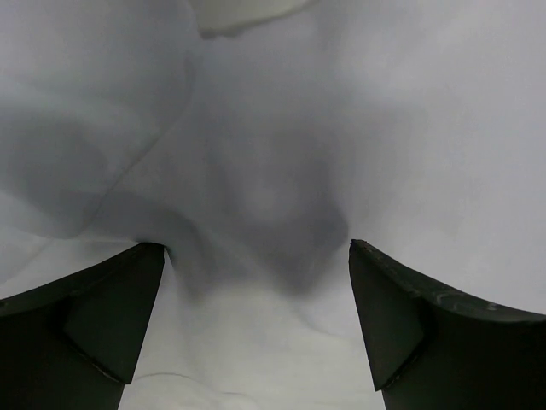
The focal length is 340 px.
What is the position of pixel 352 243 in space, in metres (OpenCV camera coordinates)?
(0.037, 0.015, 0.143)

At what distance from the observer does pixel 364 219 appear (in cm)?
15.1

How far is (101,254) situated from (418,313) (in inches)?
5.07

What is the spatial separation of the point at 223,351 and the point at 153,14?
17.2 cm

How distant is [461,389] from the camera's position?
0.217 ft

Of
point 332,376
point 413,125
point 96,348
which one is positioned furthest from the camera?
point 332,376

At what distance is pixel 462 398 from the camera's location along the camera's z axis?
67 millimetres

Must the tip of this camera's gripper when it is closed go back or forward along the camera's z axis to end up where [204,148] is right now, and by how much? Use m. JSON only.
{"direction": "back", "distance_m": 0.029}

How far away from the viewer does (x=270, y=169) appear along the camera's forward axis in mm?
129

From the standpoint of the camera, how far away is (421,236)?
0.161 metres

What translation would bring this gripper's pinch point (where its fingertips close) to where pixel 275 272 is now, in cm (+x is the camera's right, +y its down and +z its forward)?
(1.0, 1.5, 1.7)

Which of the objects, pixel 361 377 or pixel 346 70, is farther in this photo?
pixel 361 377

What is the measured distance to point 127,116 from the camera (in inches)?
4.33

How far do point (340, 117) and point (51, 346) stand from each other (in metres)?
0.107

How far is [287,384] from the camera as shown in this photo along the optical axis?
218 millimetres

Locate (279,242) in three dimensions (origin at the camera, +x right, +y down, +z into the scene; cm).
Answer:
(0.6, 1.6, 15.4)

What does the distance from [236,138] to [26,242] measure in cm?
10.0

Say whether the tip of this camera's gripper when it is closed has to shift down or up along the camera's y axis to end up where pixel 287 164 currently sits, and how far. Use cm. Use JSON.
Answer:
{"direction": "up", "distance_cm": 3.3}

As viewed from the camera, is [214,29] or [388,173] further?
[388,173]

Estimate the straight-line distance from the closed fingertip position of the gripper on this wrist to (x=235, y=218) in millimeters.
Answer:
17

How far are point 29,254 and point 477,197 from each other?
0.199 meters

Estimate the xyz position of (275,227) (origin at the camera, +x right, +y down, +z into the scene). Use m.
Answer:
(0.004, 0.009, 0.148)

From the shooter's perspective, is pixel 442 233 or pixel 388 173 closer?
pixel 388 173

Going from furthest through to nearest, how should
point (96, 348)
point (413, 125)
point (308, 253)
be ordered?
1. point (308, 253)
2. point (413, 125)
3. point (96, 348)

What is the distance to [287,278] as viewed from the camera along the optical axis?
17.1cm

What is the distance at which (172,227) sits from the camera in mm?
142

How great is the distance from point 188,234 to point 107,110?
60 mm
